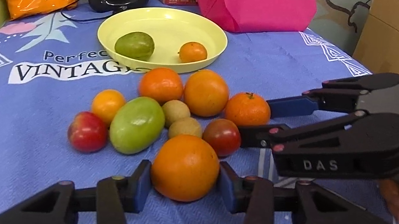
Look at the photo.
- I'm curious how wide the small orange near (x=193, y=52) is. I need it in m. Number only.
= 0.034
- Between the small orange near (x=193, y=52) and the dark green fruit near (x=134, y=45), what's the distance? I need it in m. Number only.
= 0.068
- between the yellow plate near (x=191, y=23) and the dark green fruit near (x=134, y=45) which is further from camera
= yellow plate
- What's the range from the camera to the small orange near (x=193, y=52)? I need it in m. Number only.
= 0.282
